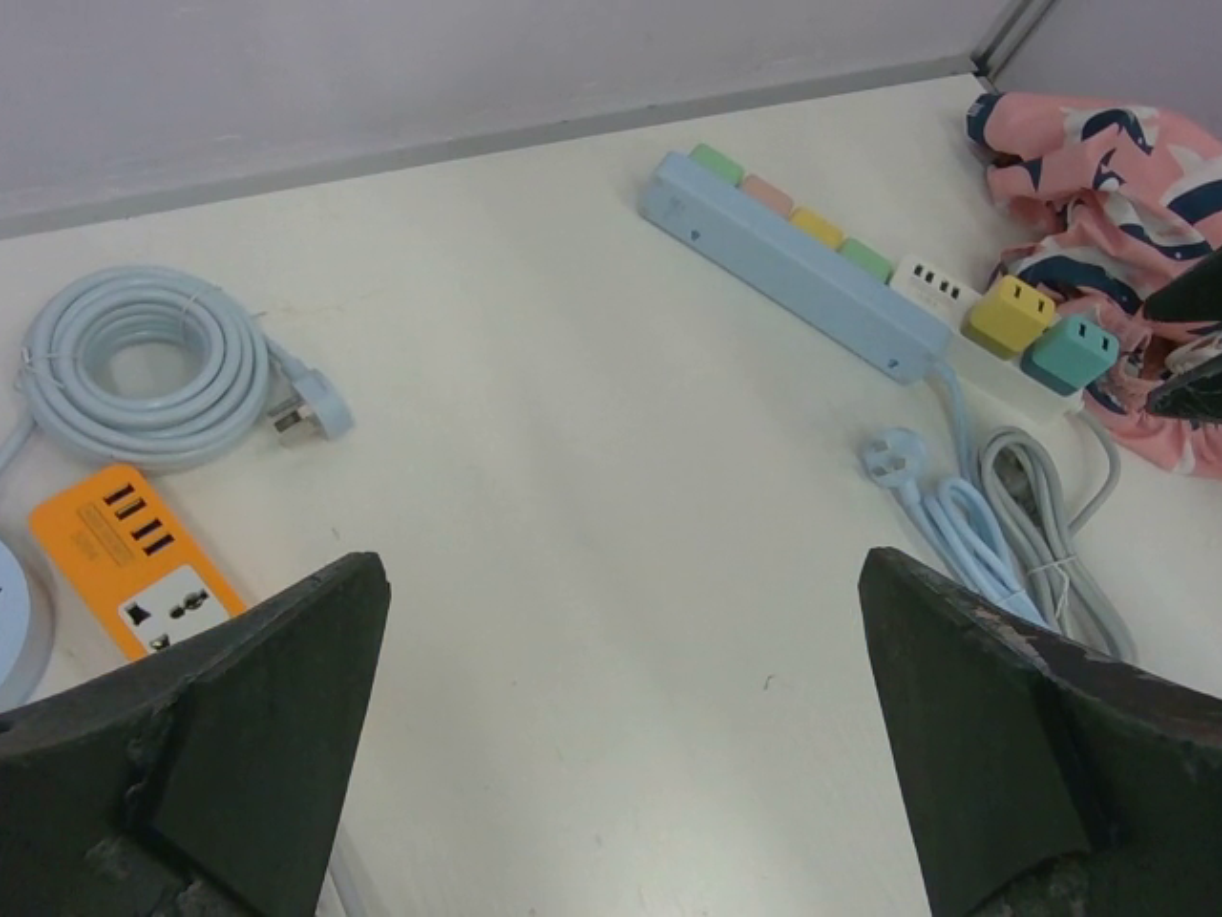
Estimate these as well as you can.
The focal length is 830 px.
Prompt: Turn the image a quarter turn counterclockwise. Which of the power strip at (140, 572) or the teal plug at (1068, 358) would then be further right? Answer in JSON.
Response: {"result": "the power strip"}

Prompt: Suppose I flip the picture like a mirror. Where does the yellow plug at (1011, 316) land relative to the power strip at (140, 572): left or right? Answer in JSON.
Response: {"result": "left"}

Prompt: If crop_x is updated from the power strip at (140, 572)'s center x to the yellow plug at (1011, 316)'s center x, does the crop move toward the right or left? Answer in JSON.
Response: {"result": "right"}

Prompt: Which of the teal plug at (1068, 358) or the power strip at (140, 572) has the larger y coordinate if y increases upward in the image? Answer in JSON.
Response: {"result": "the teal plug"}

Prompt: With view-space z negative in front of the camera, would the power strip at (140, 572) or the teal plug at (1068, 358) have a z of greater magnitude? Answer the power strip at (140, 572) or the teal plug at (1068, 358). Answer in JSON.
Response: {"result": "the teal plug"}

